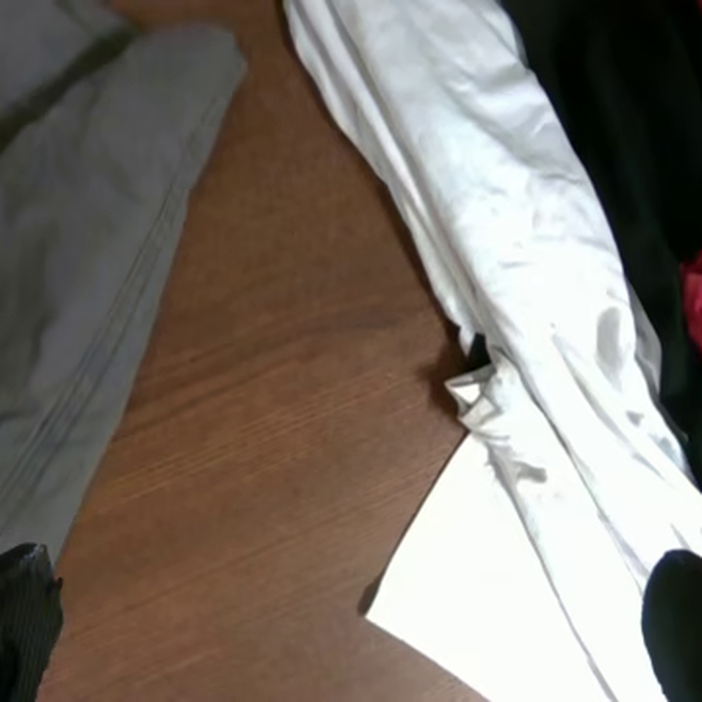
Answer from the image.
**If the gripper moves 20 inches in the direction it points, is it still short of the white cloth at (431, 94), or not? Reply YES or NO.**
NO.

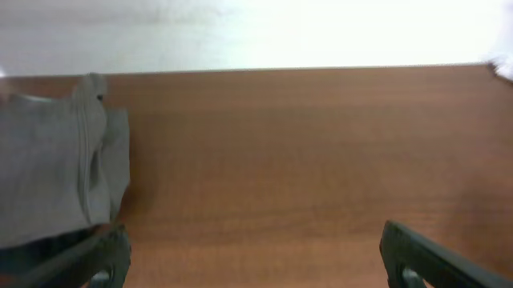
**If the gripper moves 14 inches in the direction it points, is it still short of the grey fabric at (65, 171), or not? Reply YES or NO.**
NO.

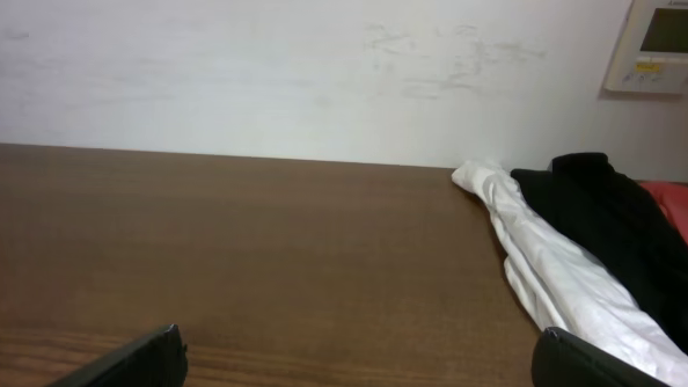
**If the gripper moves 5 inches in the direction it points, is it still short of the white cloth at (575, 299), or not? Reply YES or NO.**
YES.

